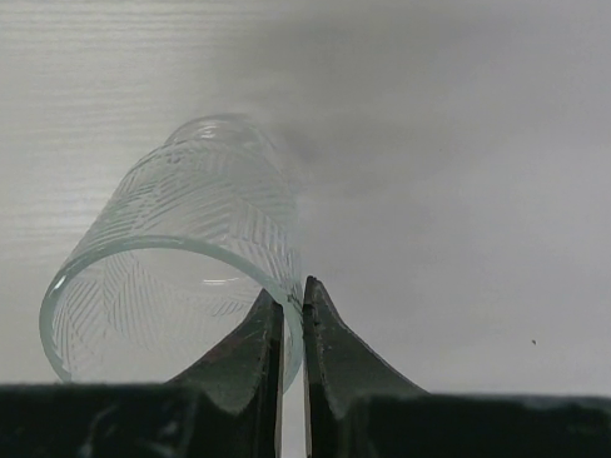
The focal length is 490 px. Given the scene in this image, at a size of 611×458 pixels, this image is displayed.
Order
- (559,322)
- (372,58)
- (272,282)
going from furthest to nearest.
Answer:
(559,322) → (372,58) → (272,282)

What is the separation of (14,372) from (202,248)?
0.202 meters

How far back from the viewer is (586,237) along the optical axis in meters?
0.272

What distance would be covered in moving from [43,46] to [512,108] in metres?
0.218

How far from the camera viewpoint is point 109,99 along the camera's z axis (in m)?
0.219

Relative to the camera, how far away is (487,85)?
9.26 inches

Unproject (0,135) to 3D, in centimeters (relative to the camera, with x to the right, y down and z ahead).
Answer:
(-13.7, -4.2, 21.9)

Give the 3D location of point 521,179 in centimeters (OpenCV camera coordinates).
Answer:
(11.3, -2.6, 25.5)

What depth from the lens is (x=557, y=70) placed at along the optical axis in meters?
0.236

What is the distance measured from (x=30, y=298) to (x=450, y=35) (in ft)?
0.795

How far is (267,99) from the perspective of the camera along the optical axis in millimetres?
226

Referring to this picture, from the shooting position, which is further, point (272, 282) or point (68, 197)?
point (68, 197)

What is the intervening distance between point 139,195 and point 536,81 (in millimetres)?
196

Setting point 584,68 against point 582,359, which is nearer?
point 584,68

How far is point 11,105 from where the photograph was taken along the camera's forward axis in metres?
0.215

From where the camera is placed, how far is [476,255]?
0.268 metres

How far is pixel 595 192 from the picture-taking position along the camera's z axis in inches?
10.32

